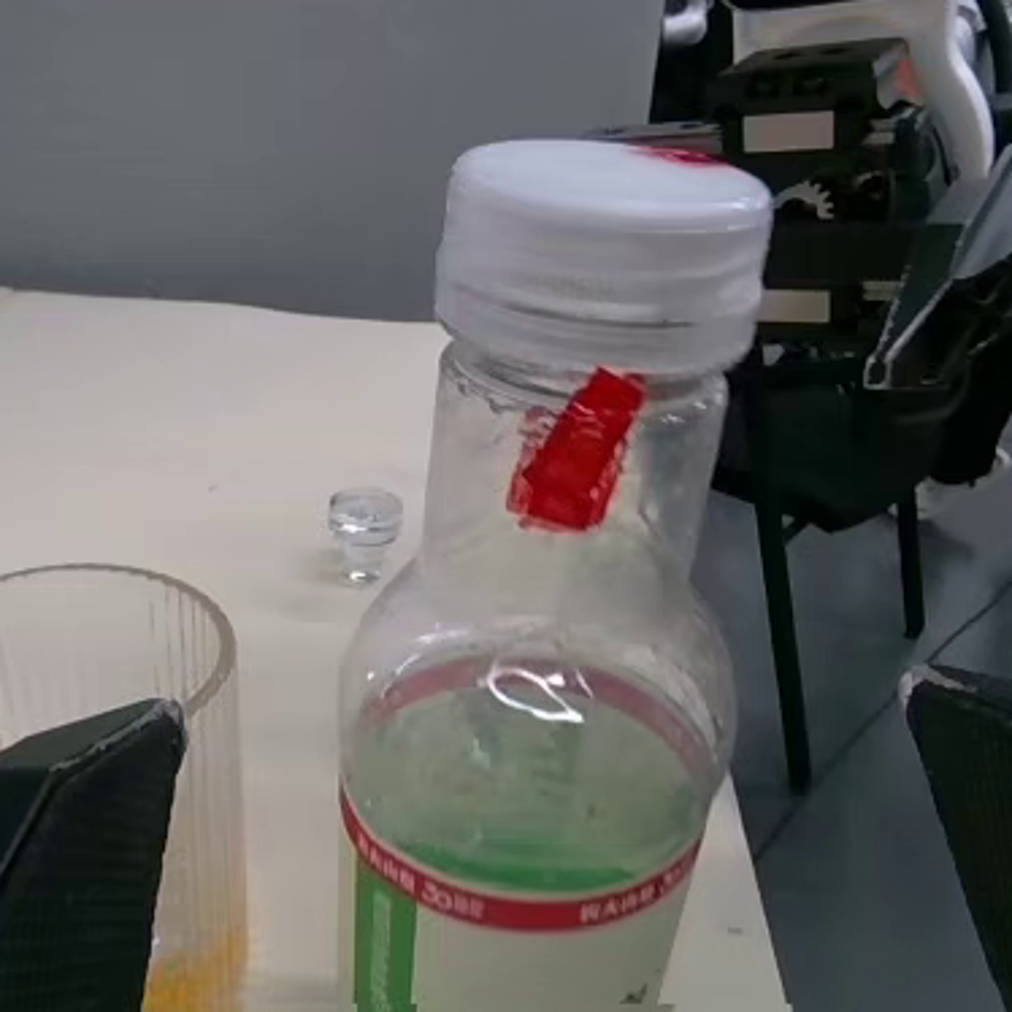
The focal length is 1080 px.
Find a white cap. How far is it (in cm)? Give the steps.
Position in the image: (588, 255)
Edges: (444, 237), (761, 276)
Size in pixels = √((761 − 444)² + (276 − 237)²) = 319 px
Actual size ≈ 3.9 cm
Depth = focal length × actual size ÷ size in pixels = 1080 × 3.9 ÷ 319 = 13.2 cm
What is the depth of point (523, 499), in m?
0.142
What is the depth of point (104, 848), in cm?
8.0
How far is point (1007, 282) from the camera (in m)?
0.178
